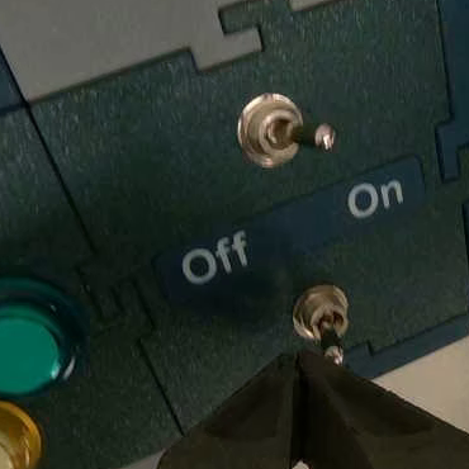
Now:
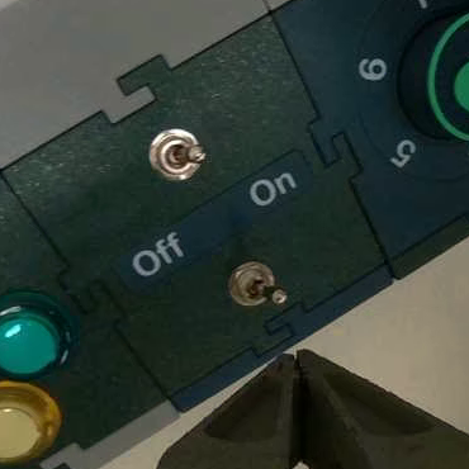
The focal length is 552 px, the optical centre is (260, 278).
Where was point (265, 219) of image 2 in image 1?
[356, 235]
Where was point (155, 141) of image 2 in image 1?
[250, 106]
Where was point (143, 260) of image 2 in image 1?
[196, 262]
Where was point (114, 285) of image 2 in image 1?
[151, 289]
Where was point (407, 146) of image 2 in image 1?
out of view
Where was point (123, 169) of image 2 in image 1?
[198, 136]
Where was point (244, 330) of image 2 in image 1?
hidden
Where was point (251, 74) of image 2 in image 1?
[389, 43]
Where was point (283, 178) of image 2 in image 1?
[390, 187]
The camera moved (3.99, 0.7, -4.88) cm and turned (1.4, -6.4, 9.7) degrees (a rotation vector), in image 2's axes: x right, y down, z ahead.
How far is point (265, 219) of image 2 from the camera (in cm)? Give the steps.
In image 1: (356, 235)
Lens distortion: small
With the camera's turn undone = (356, 235) rotated by (-1.4, 6.4, -9.7) degrees = (413, 226)
Parallax in x = 413 − 265 = 148 px
Pixels from centre = 413 − 260 = 153 px
Depth = (focal length × move right − pixels from centre × move ahead) ÷ parallax = (552 × 3.99 − 153 × (-4.88)) ÷ 148 = (2202.48 − (-746.64)) ÷ 148 = 2949.12 ÷ 148 = 19.9 cm
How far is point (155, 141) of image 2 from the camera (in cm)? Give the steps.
In image 1: (250, 106)
Lens distortion: small
With the camera's turn undone = (250, 106) rotated by (-1.4, 6.4, -9.7) degrees = (284, 119)
Parallax in x = 284 − 155 = 129 px
Pixels from centre = 284 − 260 = 24 px
Depth = (focal length × move right − pixels from centre × move ahead) ÷ parallax = (552 × 3.99 − 24 × (-4.88)) ÷ 129 = (2202.48 − (-117.12)) ÷ 129 = 2319.6 ÷ 129 = 18.0 cm
